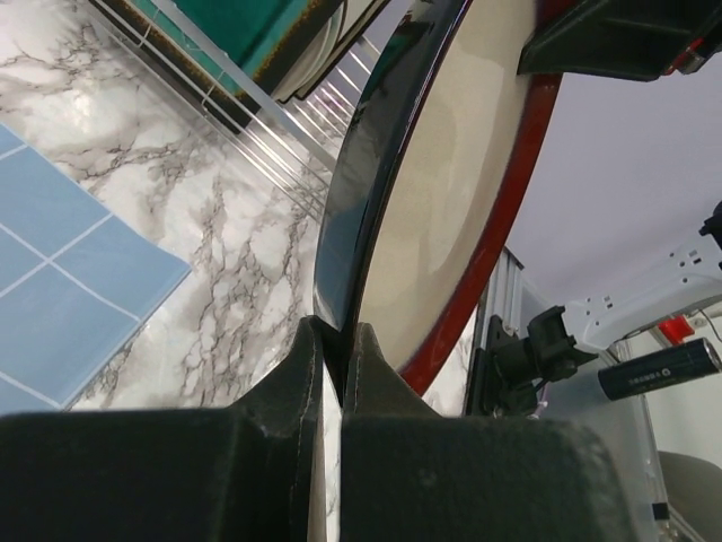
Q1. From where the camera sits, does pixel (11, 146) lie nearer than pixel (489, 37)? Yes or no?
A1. No

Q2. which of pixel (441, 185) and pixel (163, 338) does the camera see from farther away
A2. Pixel (163, 338)

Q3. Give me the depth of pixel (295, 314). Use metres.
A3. Around 0.475 meters

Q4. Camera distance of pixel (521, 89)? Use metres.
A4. Around 0.214 meters

